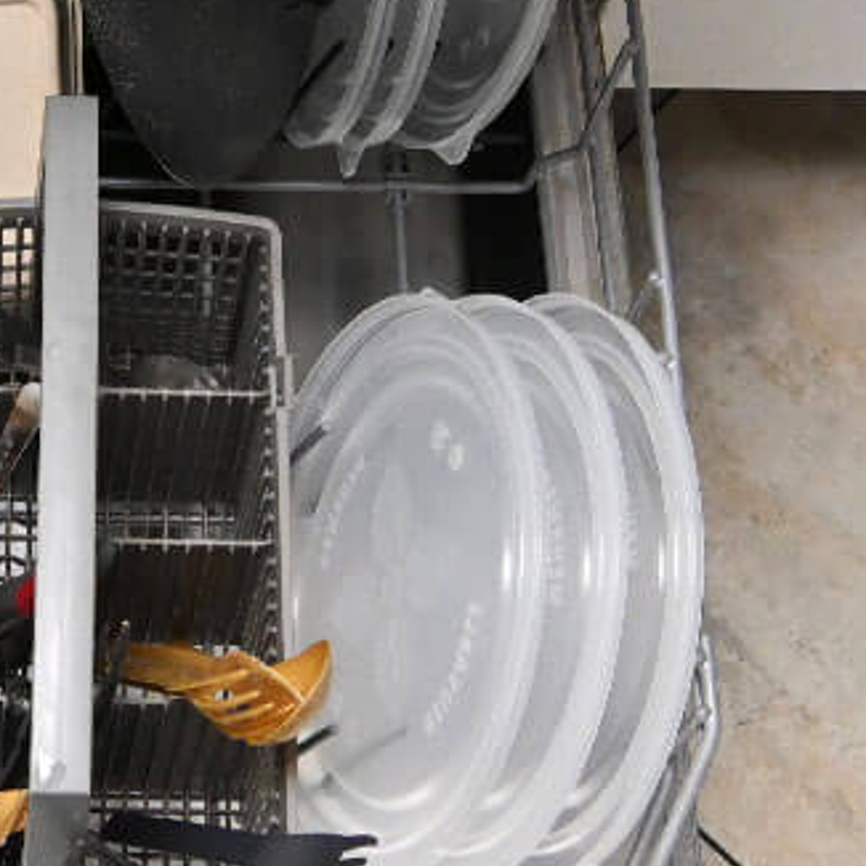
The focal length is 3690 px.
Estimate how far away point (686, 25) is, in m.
1.565
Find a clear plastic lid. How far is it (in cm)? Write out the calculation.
Location: (649, 601)
Endpoints: (606, 856), (638, 336)
Size in the image = √((638 - 606)² + (856 - 336)²) = 521 px
Real size ≈ 16.0 cm
Distance = focal length × real size / size in the image = 3690 × 16.0 / 521 = 113.3 cm
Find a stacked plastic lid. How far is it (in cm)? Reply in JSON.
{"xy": [492, 585], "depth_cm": 114.2}
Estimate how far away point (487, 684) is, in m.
1.128
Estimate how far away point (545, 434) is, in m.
1.173
